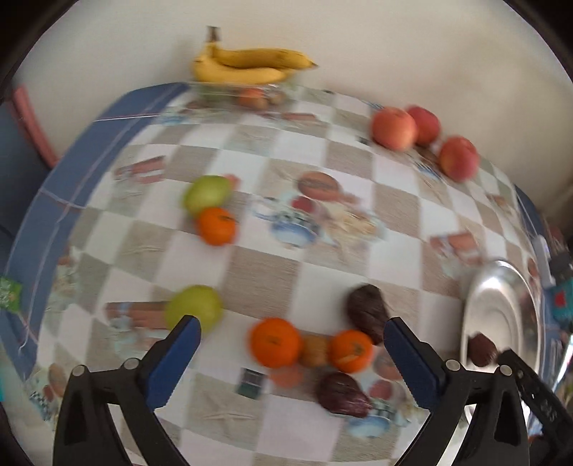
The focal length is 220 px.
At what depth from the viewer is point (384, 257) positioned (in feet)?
0.688

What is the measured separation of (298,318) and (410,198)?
199 millimetres

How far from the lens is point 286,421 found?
0.463 ft

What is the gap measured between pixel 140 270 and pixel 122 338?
0.070 metres

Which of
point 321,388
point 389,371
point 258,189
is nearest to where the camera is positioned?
point 321,388

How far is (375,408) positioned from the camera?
5.82 inches

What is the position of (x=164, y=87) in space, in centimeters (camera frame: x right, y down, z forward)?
(-30.1, -39.4, 34.9)

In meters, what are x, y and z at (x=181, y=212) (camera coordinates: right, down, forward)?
(-0.117, -0.043, 0.212)

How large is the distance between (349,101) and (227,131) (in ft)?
0.803

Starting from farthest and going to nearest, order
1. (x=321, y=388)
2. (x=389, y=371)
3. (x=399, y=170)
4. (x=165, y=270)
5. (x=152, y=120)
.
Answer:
(x=152, y=120) > (x=399, y=170) > (x=165, y=270) > (x=389, y=371) > (x=321, y=388)

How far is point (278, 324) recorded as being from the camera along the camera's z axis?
152 millimetres

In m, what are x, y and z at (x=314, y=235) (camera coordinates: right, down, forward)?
(0.024, -0.017, 0.213)

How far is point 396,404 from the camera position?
0.149 m

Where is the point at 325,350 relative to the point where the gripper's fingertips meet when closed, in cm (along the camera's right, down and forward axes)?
(2.6, 3.8, 2.1)

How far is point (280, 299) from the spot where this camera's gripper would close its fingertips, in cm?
5.6

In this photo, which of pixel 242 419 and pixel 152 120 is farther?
pixel 152 120

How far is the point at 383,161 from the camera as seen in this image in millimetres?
263

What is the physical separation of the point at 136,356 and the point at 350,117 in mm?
438

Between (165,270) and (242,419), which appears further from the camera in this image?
(165,270)

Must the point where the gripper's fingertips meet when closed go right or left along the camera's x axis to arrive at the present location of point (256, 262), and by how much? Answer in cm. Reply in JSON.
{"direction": "left", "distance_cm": 3.0}

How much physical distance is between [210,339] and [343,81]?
47.0cm

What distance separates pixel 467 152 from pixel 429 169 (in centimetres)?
7.5

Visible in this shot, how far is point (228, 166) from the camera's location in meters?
0.239

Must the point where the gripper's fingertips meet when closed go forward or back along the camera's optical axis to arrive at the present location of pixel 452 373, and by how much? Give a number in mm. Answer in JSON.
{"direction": "back", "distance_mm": 75}

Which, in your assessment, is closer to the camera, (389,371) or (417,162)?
(389,371)

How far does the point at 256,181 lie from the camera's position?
23.3 cm

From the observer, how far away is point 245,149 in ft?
0.826
